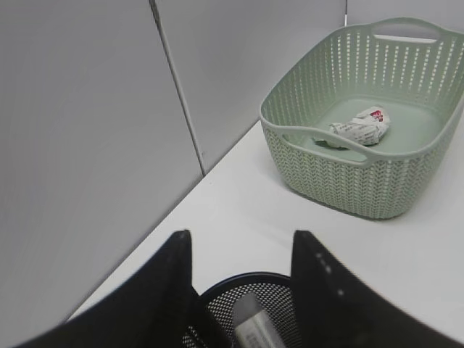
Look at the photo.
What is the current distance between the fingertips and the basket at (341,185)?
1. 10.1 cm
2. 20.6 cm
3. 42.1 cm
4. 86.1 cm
2. 20.6 cm
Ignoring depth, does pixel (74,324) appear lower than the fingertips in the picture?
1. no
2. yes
2. yes
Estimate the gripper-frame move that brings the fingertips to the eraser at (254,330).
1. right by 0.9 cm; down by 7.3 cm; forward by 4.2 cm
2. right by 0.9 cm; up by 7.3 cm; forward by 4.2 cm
1. right by 0.9 cm; down by 7.3 cm; forward by 4.2 cm
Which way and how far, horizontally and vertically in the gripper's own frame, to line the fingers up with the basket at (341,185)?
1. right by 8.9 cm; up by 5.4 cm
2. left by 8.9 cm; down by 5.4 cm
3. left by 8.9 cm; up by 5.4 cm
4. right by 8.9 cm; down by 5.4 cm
4. right by 8.9 cm; down by 5.4 cm
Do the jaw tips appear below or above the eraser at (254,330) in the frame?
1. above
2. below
1. above
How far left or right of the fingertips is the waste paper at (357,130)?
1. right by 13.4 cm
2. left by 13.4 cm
1. right by 13.4 cm
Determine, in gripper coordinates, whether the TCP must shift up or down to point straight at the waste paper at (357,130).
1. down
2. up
1. down
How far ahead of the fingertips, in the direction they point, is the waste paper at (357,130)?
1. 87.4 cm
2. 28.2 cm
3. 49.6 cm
2. 28.2 cm
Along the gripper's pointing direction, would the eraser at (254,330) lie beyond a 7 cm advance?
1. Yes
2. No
2. No
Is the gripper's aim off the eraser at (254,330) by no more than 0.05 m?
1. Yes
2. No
2. No
